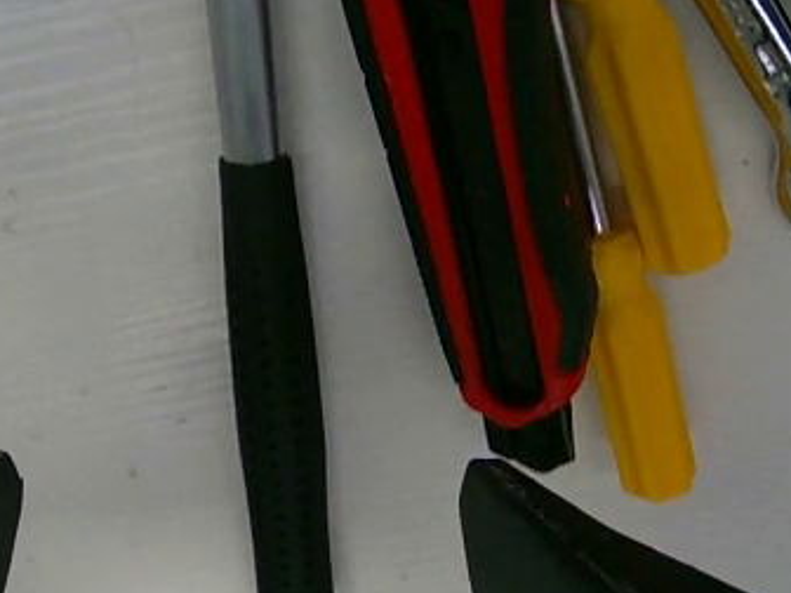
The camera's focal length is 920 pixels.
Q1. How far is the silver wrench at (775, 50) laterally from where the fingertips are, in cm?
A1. The left/right gap between the gripper fingers and the silver wrench at (775, 50) measures 9.8 cm right.

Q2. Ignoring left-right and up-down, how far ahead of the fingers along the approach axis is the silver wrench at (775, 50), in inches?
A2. Counting only the direction the gripper points, the silver wrench at (775, 50) is ahead of the jaw tips by 2.8 in.

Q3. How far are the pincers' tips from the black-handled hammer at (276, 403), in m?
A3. From the fingertips, the distance to the black-handled hammer at (276, 403) comes to 0.053 m.

